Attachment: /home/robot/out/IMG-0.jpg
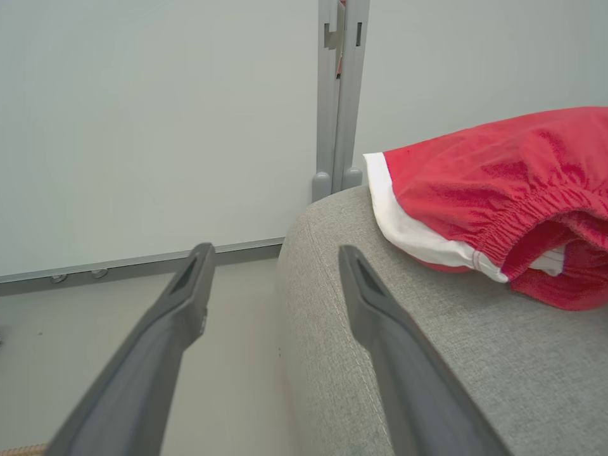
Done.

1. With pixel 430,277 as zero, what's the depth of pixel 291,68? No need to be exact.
31cm
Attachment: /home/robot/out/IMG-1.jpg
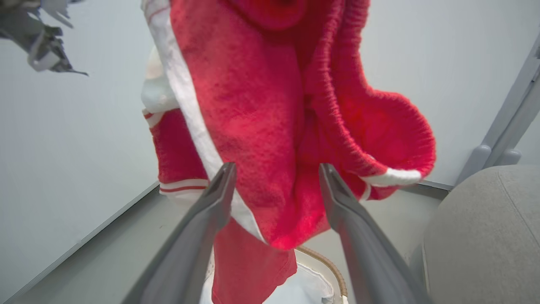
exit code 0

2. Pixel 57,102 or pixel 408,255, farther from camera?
pixel 408,255
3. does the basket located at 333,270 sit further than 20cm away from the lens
yes
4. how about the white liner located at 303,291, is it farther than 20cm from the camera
yes
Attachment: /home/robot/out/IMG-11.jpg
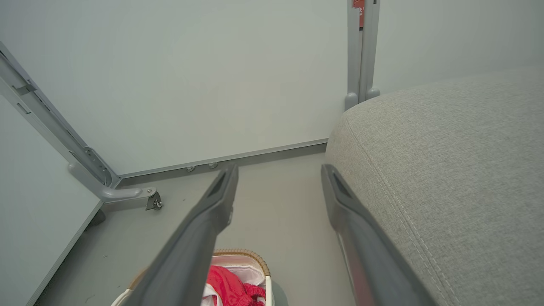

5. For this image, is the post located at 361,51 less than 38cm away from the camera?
no
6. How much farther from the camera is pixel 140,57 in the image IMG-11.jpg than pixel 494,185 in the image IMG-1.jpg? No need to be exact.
29cm
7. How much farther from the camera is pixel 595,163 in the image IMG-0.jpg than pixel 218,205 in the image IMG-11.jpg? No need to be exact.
11cm
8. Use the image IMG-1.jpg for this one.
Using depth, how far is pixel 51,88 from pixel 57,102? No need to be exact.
4cm
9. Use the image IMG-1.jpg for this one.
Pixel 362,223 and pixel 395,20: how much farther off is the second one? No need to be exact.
43cm
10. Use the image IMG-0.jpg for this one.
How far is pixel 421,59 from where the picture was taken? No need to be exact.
62cm
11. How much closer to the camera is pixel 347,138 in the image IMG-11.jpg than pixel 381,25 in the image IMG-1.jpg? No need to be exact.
15cm
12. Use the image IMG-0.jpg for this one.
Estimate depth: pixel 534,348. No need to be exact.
20cm
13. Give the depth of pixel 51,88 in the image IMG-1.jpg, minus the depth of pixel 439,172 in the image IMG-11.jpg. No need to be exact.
24cm
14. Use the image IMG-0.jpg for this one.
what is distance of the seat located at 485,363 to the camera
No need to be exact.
20cm
